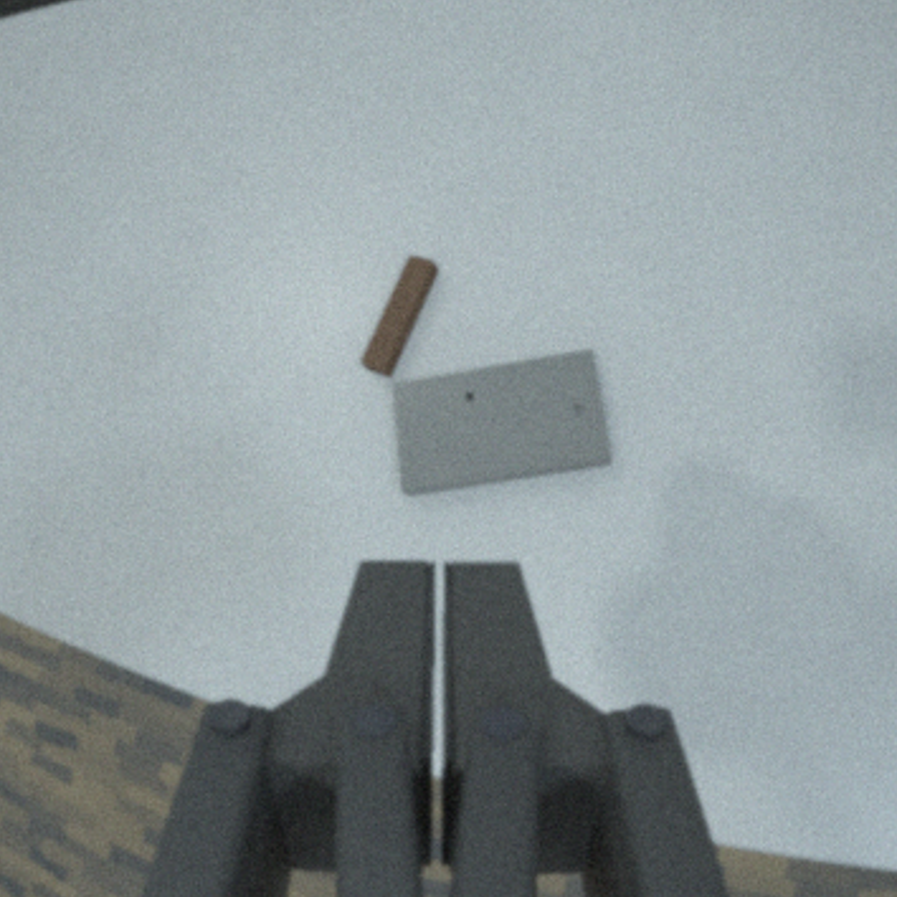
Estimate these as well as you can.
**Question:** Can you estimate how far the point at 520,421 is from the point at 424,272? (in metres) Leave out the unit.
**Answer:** 0.104

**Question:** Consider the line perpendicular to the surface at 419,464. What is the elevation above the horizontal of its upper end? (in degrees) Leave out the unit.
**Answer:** 90

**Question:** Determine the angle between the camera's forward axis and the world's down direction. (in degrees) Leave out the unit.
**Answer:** 21

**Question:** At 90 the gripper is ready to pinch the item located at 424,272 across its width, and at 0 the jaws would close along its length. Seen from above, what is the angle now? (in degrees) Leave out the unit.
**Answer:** 68

